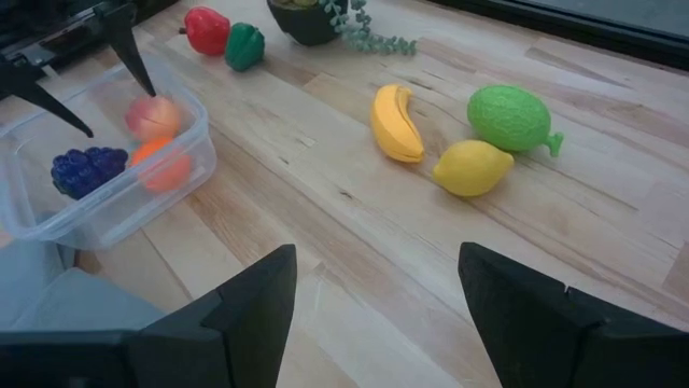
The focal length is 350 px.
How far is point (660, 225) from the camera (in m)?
0.246
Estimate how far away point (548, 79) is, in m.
0.348
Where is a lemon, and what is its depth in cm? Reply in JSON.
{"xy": [472, 166], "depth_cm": 26.0}
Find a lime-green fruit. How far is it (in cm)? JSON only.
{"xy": [508, 113], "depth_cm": 27.7}
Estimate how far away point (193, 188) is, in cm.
33.5
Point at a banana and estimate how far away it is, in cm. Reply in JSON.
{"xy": [395, 133], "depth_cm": 29.9}
